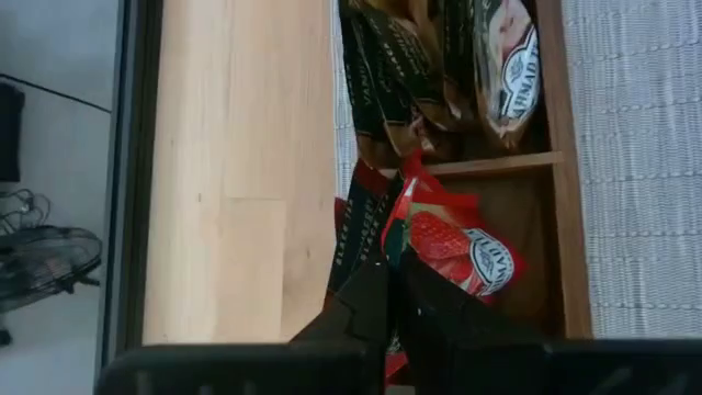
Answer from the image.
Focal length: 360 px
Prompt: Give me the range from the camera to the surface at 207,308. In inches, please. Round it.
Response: 9 inches.

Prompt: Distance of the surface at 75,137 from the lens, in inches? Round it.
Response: It's about 61 inches away.

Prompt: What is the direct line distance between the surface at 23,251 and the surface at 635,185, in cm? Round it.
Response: 197 centimeters

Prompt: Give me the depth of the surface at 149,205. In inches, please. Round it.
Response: Approximately 10 inches.

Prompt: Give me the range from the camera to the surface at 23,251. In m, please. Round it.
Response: Depth: 1.44 meters.

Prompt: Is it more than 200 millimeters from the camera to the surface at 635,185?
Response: No.

